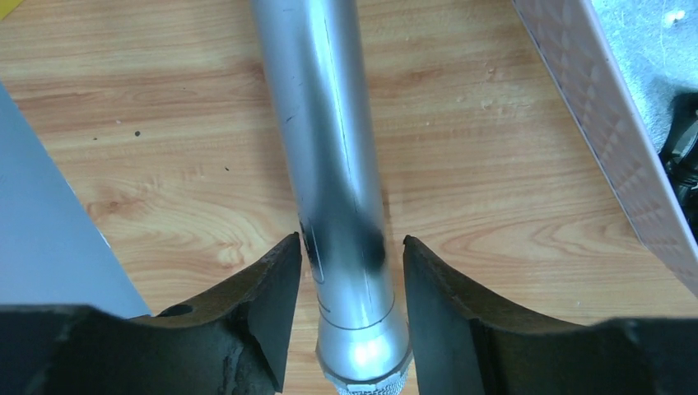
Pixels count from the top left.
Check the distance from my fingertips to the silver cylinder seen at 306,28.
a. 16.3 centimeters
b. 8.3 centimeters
b

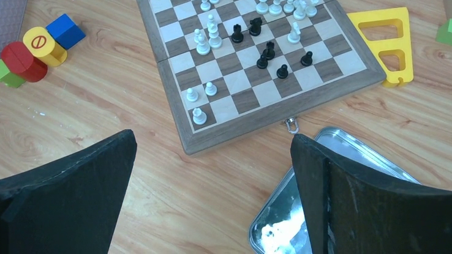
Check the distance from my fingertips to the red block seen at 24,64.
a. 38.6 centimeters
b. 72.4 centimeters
a

